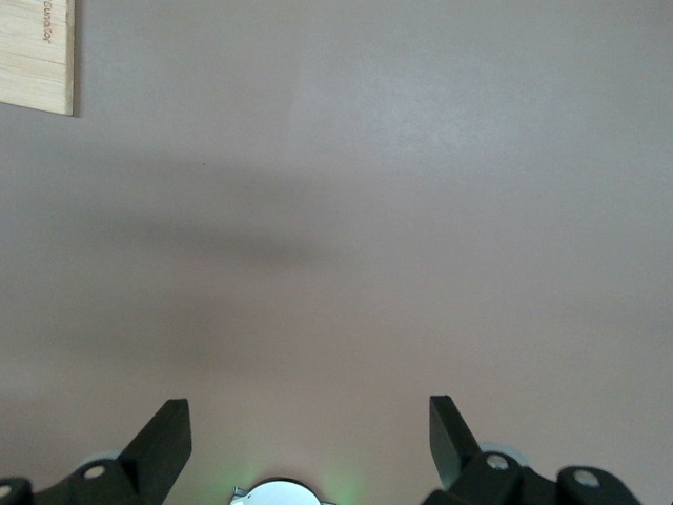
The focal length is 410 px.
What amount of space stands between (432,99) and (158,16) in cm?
37.7

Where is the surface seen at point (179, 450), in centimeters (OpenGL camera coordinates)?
(-5.5, -6.8, -14.0)

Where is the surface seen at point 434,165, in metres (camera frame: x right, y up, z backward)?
(0.134, 0.124, -0.570)

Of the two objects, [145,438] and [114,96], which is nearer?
[145,438]

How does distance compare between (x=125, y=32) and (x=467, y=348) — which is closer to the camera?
(x=125, y=32)

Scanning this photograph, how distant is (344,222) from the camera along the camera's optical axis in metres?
0.594

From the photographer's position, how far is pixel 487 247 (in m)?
0.600

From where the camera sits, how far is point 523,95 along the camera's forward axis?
0.542 meters

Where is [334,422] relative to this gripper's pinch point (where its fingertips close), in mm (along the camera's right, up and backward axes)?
(4, -224, -521)

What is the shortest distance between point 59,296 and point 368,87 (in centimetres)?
56.6

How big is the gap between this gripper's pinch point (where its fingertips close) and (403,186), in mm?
454

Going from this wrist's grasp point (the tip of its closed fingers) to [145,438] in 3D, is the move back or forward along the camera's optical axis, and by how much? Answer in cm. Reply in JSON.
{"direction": "back", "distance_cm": 4.4}

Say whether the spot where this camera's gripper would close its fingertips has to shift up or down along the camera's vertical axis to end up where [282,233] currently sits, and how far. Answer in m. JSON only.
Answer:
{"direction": "up", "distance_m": 0.091}

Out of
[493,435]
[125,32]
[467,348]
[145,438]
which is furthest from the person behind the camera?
[493,435]

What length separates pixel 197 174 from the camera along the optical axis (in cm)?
57.9

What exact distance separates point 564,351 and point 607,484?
2.073 ft

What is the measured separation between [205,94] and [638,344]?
29.61 inches

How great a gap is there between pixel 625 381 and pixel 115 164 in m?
0.856

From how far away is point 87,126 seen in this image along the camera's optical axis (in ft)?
1.850

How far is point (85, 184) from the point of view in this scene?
0.586 metres

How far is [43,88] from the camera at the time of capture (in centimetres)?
54.1

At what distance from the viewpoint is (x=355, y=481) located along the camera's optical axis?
71.7cm

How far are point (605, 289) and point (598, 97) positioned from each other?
0.280 metres

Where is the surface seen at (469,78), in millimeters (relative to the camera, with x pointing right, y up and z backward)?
(174, 234, -539)

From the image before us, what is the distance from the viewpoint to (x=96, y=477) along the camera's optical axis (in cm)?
10.1

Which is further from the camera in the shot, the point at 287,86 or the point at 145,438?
the point at 287,86

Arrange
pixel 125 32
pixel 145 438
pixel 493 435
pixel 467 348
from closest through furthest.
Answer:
pixel 145 438
pixel 125 32
pixel 467 348
pixel 493 435
